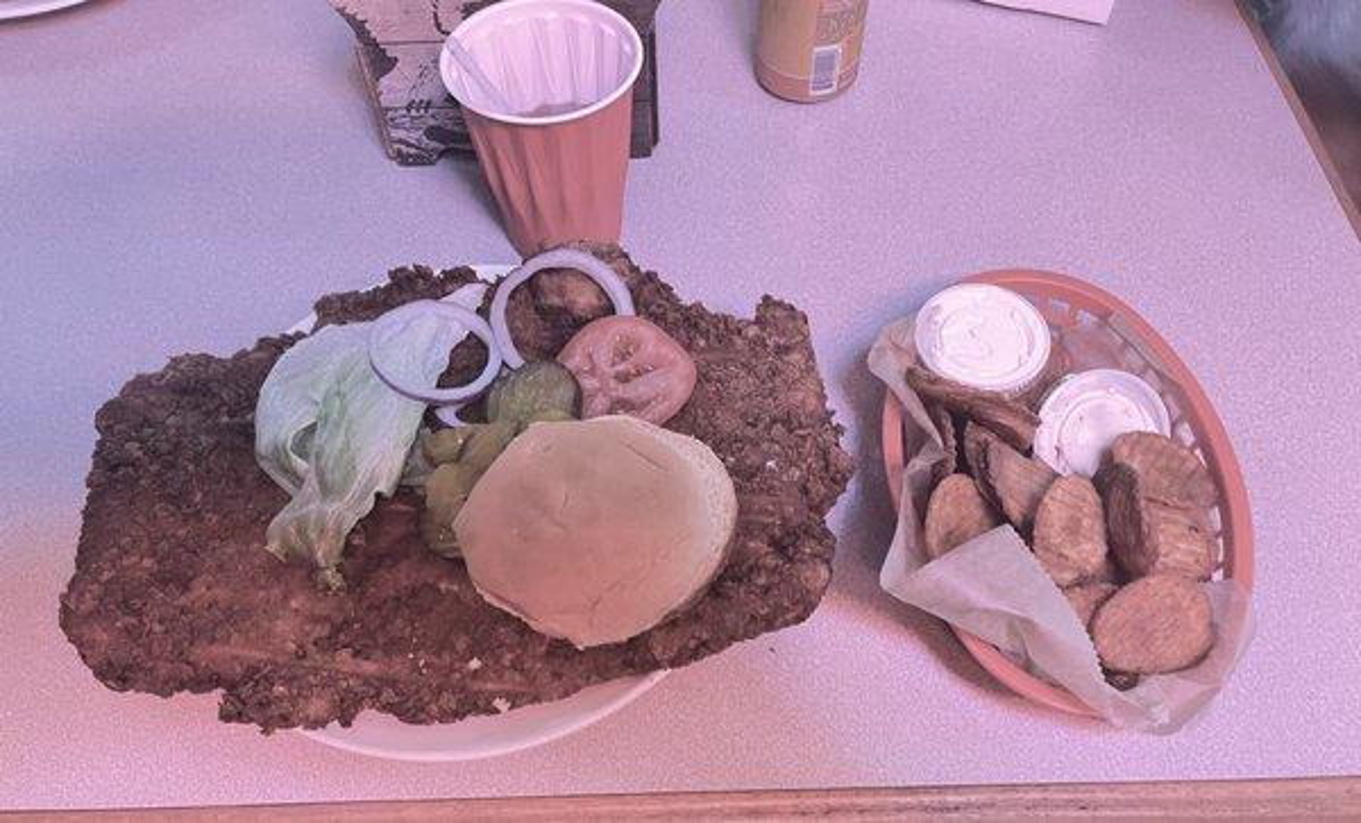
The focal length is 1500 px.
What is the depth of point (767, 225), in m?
0.746
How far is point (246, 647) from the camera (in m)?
0.543
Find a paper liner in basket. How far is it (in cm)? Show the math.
Position in the image: (1019, 581)
Endpoints: (869, 368), (1187, 722)
Span in pixels = sqrt((1187 - 869)^2 + (722 - 368)^2) = 476 px
Actual span ≈ 18.0 cm
Distance from the camera = focal length * actual span / span in pixels = 1500 * 18.0 / 476 = 56.7 cm
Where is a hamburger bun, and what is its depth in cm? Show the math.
Position in the image: (597, 527)
Endpoints: (463, 552), (736, 502)
Span in pixels = sqrt((736 - 463)^2 + (552 - 502)^2) = 278 px
Actual span ≈ 9.7 cm
Distance from the camera = focal length * actual span / span in pixels = 1500 * 9.7 / 278 = 52.3 cm
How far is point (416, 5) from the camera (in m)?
0.659
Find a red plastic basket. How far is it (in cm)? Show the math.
Position in the image: (1187, 429)
Endpoints: (1092, 715), (1110, 298)
Span in pixels = sqrt((1110 - 1092)^2 + (715 - 298)^2) = 417 px
Actual span ≈ 17.6 cm
Distance from the camera = focal length * actual span / span in pixels = 1500 * 17.6 / 417 = 63.3 cm
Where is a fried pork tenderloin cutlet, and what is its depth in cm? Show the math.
Position in the image: (402, 595)
Endpoints: (62, 601), (844, 459)
Span in pixels = sqrt((844 - 62)^2 + (601 - 459)^2) = 795 px
Actual span ≈ 29.4 cm
Distance from the camera = focal length * actual span / span in pixels = 1500 * 29.4 / 795 = 55.5 cm
